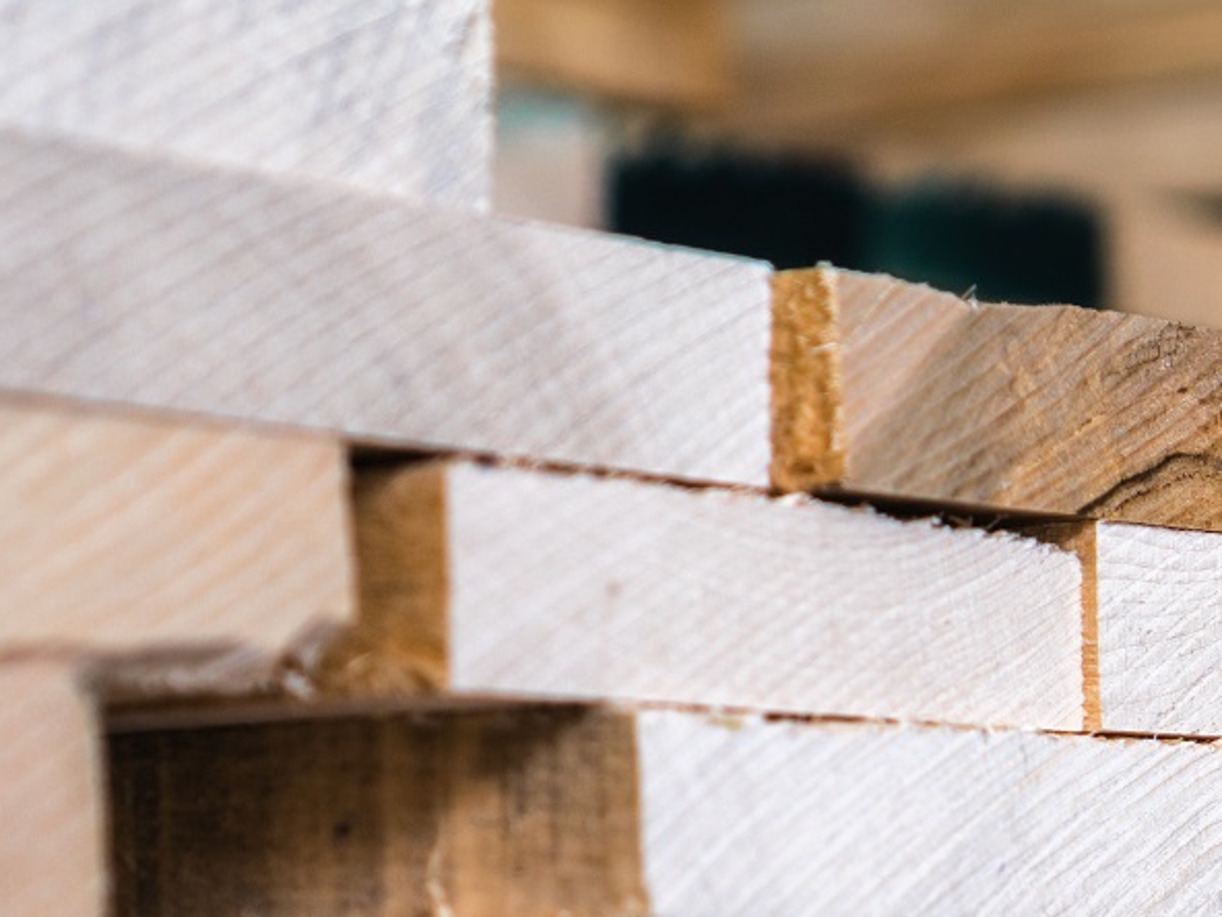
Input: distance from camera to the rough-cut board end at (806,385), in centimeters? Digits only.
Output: 80.2
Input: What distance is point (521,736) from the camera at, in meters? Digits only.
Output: 0.780
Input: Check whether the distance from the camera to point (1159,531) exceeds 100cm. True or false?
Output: false
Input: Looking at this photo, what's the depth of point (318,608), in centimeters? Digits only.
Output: 74.9
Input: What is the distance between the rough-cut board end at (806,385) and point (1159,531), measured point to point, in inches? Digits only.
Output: 2.4
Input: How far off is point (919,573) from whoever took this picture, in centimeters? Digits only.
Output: 81.7
